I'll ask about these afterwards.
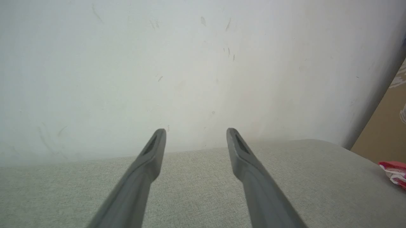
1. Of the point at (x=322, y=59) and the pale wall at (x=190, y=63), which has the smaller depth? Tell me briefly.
That would be the pale wall at (x=190, y=63).
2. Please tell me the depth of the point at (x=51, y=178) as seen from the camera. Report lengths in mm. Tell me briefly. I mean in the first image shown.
Approximately 208mm.
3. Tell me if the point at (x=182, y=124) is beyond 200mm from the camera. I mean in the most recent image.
yes
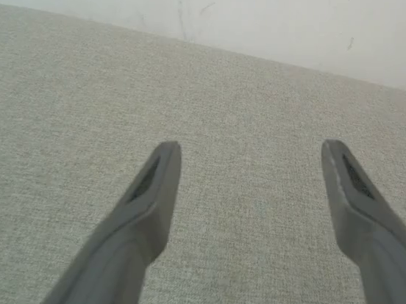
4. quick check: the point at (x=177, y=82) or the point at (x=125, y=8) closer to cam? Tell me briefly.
The point at (x=177, y=82), by the look of it.
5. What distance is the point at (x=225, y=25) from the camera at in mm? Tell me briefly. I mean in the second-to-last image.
The camera is 361mm from the point at (x=225, y=25).
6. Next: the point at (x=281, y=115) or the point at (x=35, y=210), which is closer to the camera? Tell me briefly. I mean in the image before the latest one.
The point at (x=35, y=210) is closer to the camera.
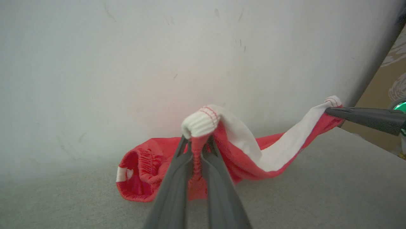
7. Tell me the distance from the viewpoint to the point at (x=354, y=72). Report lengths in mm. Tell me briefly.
Roughly 738mm.
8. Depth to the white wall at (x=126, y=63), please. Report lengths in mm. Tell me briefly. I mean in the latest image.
Somewhere near 293mm.
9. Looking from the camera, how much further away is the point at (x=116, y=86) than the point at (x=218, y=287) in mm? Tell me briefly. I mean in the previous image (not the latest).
Close to 123mm.
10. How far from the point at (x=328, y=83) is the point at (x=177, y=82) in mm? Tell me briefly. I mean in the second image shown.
154mm or so.
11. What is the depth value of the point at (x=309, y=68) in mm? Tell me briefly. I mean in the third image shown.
It's about 559mm away.
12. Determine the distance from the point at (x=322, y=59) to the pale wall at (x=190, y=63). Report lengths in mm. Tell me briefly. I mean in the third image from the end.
Looks like 472mm.
